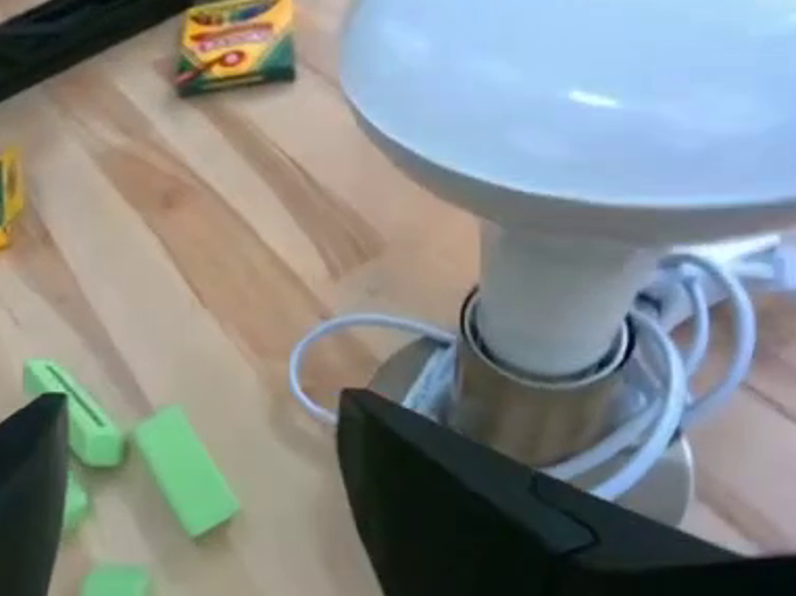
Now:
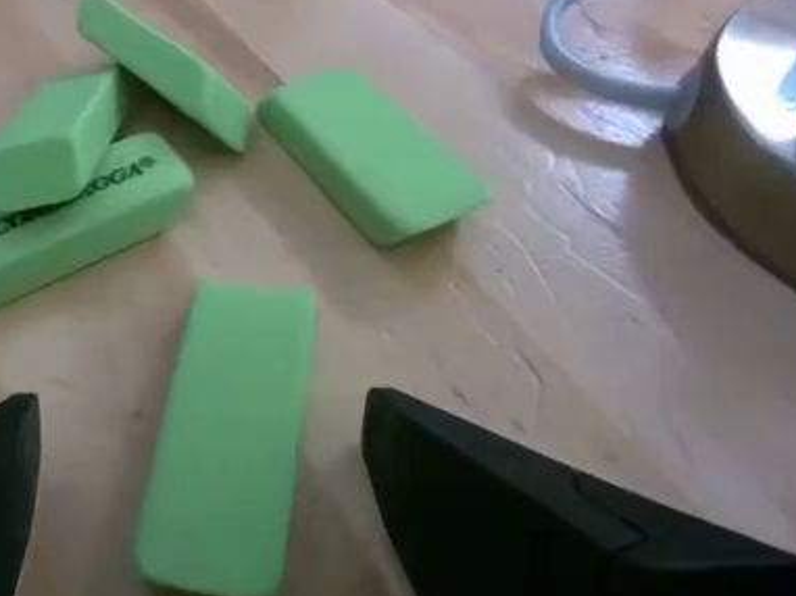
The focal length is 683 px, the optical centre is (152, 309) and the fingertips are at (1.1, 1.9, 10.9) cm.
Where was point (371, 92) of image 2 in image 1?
[186, 431]
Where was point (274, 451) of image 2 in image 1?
out of view
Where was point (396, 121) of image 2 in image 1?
[196, 455]
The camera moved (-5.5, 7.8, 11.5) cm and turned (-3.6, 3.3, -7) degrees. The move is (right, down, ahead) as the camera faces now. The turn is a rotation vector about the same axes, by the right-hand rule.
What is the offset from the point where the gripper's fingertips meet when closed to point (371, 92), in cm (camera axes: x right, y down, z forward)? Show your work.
In image 1: (186, 431)
Lens distortion: small
Without the rotation = (186, 431) rotated by (3.6, -3.3, 7) degrees = (134, 388)
Parallax in y = 388 − 92 = 296 px
Pixels from centre = 388 − 309 = 79 px
Depth = (focal length × move down − pixels from centre × move ahead) / parallax = (683 × 7.8 − 79 × 11.5) / 296 = (5327.4 − 908.5) / 296 = 4418.9 / 296 = 14.9 cm
Right of the camera = (x − centre x) × depth / focal length = (371 − 152) × 14.9 / 683 = 4.8 cm
Down from the camera = (y − centre y) × depth / focal length = (92 − 309) × 14.9 / 683 = -4.7 cm
From the fingertips = (right, down, depth) − fingertips = (4.8, -4.7, 14.9) − (1.1, 1.9, 10.9) = (3.7, -6.6, 4.0) cm
Between the fingers? no
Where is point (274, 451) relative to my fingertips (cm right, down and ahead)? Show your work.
In image 1: out of view, so can't triangulate
Estimated depth ≈ 10.3 cm
Right of the camera = (x − centre x) × depth / focal length = (274 − 152) × 10.3 / 683 = 1.8 cm
Down from the camera = (y − centre y) × depth / focal length = (451 − 309) × 10.3 / 683 = 2.1 cm
From the fingertips = (right, down, depth) − fingertips = (1.8, 2.1, 10.3) − (1.1, 1.9, 10.9) = (0.7, 0.2, -0.6) cm
Between the fingers? yes
